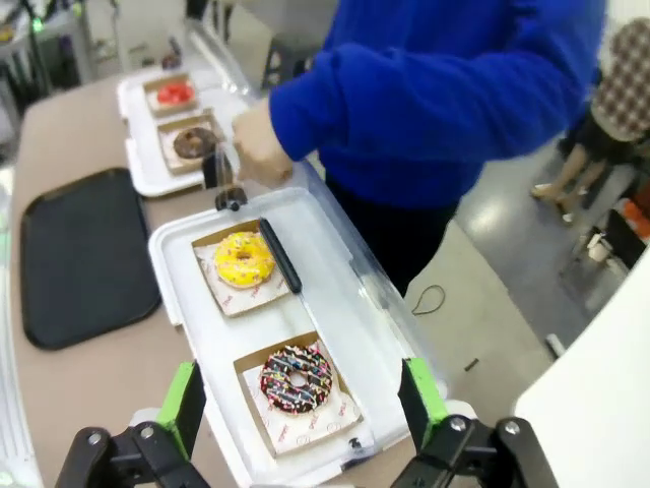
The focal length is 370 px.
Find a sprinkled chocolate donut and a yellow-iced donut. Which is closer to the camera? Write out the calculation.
Sprinkled chocolate donut: at (291, 399), depth ≈ 43.7 cm
Yellow-iced donut: at (245, 261), depth ≈ 54.4 cm
Compare the depths: 43.7 < 54.4
Answer: sprinkled chocolate donut
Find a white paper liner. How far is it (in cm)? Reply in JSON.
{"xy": [291, 432], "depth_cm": 44.4}
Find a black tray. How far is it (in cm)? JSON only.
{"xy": [88, 285], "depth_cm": 51.4}
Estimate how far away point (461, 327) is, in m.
1.54
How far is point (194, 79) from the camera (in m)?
0.83
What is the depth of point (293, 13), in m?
2.43
